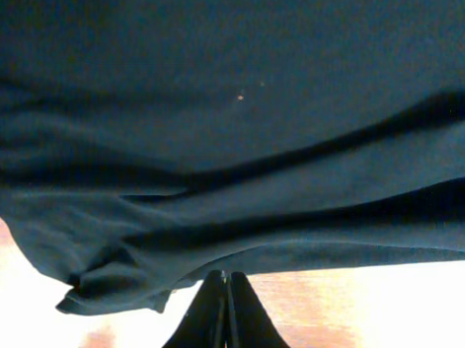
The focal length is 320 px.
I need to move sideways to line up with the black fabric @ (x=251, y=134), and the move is 2 cm to the right.
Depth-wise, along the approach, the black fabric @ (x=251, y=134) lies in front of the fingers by 16 cm.
